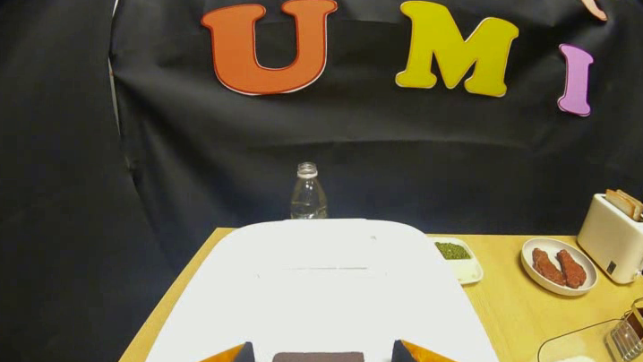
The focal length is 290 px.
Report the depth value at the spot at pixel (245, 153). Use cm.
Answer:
70.6 cm.
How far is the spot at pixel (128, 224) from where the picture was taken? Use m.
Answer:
0.660 m.
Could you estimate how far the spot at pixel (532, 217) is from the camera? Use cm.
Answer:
72.4 cm.
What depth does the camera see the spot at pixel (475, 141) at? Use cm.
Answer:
67.6 cm.
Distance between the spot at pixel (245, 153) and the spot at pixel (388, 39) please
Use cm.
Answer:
47.0 cm.
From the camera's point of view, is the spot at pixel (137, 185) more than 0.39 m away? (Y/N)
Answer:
Y.
